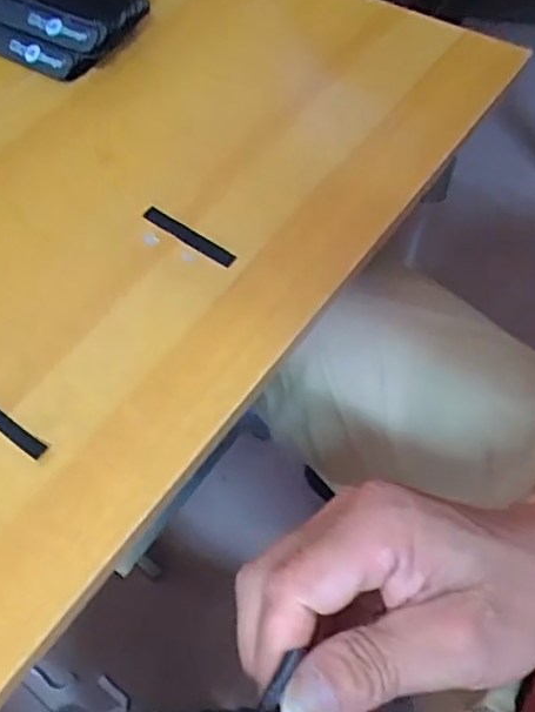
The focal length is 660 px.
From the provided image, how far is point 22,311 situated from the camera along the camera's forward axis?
373 millimetres

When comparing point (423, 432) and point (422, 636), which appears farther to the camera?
point (423, 432)

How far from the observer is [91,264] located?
389 millimetres

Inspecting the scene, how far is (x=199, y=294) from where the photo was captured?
38.1cm

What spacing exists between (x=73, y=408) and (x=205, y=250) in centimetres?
12.4

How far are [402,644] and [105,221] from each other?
0.301 metres

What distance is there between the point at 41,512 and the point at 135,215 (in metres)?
0.193

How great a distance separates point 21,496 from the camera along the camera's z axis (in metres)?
0.322

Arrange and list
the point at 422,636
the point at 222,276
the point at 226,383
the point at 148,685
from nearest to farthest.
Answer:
the point at 422,636 → the point at 226,383 → the point at 222,276 → the point at 148,685

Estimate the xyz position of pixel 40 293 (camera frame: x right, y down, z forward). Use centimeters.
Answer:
(-13.3, -3.7, 37.8)

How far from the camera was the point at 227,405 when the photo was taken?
339mm

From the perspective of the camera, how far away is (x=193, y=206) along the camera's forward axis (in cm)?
41.6

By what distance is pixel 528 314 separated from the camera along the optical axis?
1275 millimetres

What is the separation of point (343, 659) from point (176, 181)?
0.313 metres

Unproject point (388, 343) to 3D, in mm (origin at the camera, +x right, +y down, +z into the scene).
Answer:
(76, -8, 421)

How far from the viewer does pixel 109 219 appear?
40.9cm

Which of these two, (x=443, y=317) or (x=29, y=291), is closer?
(x=29, y=291)

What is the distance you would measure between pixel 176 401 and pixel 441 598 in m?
0.173

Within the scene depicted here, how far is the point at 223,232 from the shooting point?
0.400 metres

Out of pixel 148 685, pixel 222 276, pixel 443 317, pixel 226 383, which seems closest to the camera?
pixel 226 383

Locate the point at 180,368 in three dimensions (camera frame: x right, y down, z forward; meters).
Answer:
(-0.047, 0.007, 0.353)

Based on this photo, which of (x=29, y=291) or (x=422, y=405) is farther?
(x=422, y=405)

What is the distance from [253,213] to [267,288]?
0.052 meters
